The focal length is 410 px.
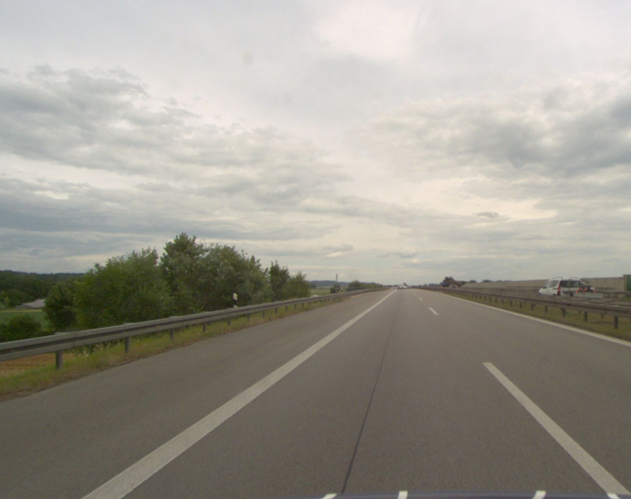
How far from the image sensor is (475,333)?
11803 mm

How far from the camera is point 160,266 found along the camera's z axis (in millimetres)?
27992

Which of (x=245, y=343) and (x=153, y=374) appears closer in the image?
(x=153, y=374)

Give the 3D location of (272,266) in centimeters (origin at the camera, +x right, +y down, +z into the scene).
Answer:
(-346, 165, 3931)

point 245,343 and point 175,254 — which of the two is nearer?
point 245,343

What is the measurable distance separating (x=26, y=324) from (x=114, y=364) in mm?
80066

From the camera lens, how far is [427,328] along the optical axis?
13.4m

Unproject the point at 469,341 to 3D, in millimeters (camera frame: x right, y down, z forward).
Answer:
(4225, 2482, 10368)

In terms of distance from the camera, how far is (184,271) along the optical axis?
24.6 m

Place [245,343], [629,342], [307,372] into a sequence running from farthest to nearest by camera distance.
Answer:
[245,343] > [629,342] > [307,372]

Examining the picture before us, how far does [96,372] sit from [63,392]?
1194mm

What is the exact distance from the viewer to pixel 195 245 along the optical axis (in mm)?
28958

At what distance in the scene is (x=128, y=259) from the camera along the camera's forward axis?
27665mm

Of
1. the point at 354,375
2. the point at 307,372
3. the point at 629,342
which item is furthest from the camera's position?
the point at 629,342

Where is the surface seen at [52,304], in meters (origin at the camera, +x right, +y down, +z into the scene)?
(-39.80, 9.13, 74.21)

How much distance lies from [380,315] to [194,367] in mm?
12860

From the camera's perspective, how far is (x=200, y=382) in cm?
767

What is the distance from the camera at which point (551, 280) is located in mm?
55834

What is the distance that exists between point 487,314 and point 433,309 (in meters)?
5.06

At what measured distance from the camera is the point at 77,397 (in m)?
7.26

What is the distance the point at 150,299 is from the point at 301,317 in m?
7.13

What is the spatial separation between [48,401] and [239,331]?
863 cm

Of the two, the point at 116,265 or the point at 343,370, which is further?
the point at 116,265
